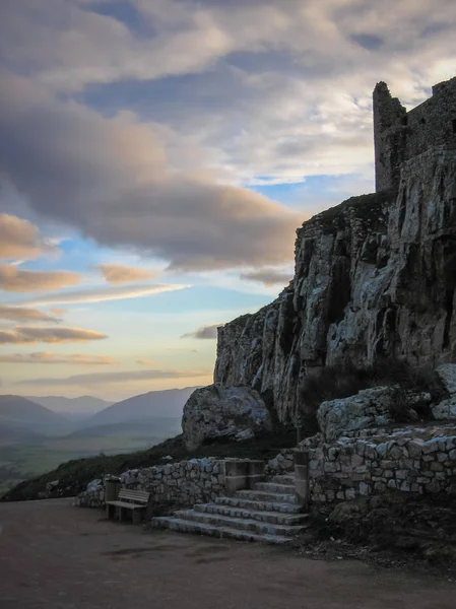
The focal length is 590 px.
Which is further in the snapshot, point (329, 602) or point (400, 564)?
point (400, 564)

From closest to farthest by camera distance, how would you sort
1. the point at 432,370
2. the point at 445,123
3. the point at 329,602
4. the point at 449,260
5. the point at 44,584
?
1. the point at 329,602
2. the point at 44,584
3. the point at 432,370
4. the point at 449,260
5. the point at 445,123

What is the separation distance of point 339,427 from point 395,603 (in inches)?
363

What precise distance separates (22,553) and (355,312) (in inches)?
783

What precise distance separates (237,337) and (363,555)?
158 ft

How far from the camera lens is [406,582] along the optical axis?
7.89m

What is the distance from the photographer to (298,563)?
9.26m

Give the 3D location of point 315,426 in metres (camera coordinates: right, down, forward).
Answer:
(3.41, 4.77, 22.95)

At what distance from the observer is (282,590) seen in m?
7.89

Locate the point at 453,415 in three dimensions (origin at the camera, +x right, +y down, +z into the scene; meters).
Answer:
(5.79, 2.86, 15.12)

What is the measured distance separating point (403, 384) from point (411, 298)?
706 cm

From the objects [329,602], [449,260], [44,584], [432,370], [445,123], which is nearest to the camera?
[329,602]

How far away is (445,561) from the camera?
838 cm

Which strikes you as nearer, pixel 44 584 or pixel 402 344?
pixel 44 584

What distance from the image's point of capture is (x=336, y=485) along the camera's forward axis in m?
11.5

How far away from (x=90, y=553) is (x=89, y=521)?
448 cm

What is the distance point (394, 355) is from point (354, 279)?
6.63 metres

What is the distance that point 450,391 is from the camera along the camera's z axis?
54.5 ft

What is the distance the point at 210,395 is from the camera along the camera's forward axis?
23250mm

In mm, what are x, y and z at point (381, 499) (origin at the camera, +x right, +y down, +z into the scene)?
(2699, 3440, 10359)

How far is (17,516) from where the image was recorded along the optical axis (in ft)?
52.6

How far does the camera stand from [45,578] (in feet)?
29.5

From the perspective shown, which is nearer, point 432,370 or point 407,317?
point 432,370
